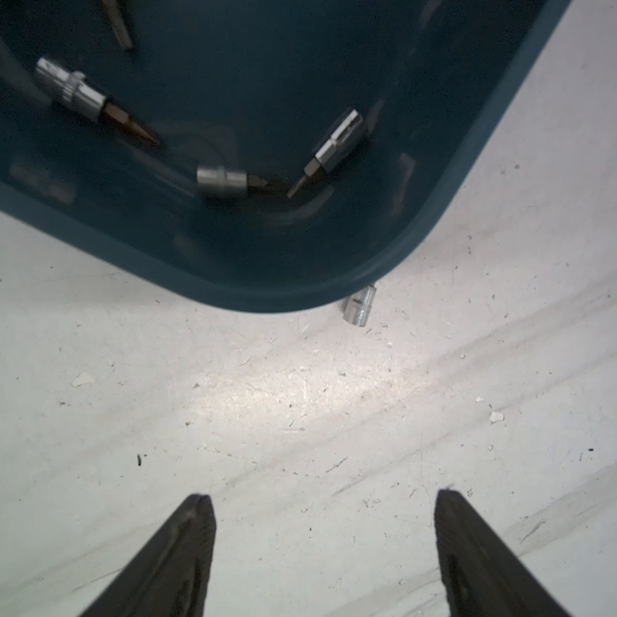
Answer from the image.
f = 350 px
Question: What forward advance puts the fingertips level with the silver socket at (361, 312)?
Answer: 77 millimetres in the pointing direction.

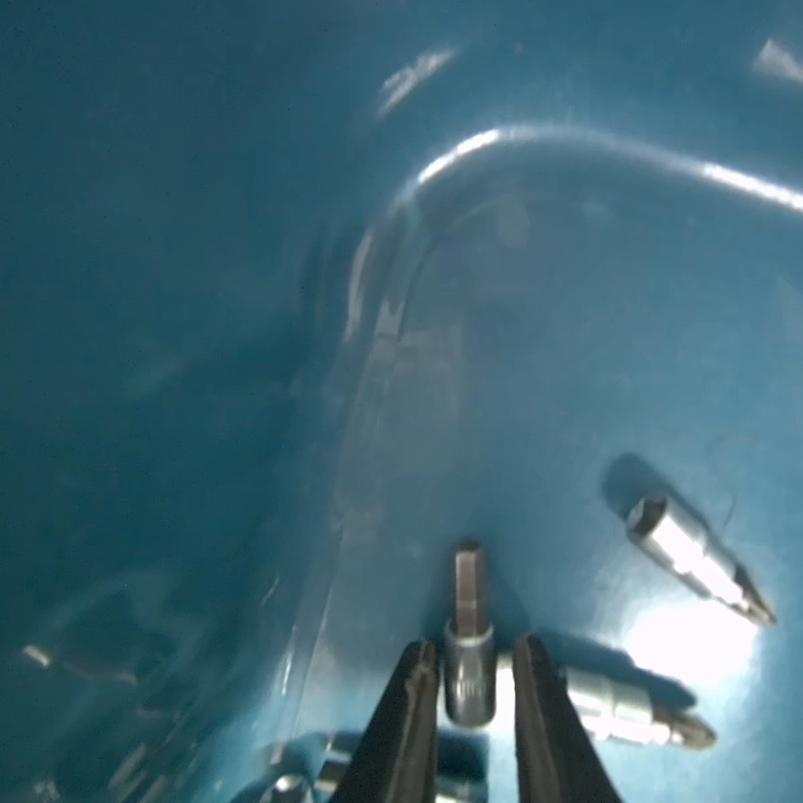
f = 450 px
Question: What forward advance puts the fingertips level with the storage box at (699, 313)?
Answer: 16 millimetres in the pointing direction.

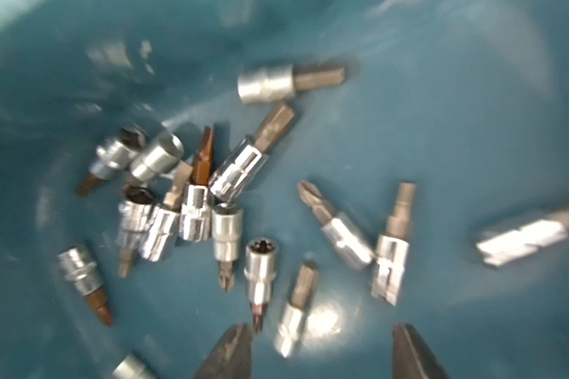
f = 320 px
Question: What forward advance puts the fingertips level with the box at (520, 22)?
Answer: 38 millimetres in the pointing direction.

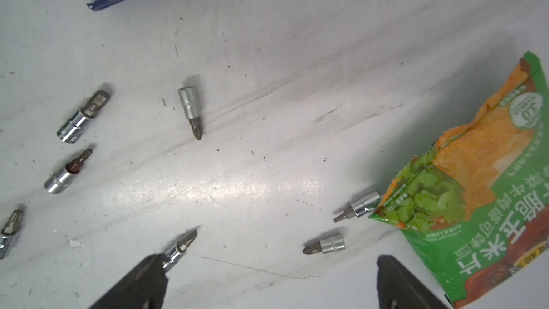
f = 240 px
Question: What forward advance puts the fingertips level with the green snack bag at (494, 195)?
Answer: 62 millimetres in the pointing direction.

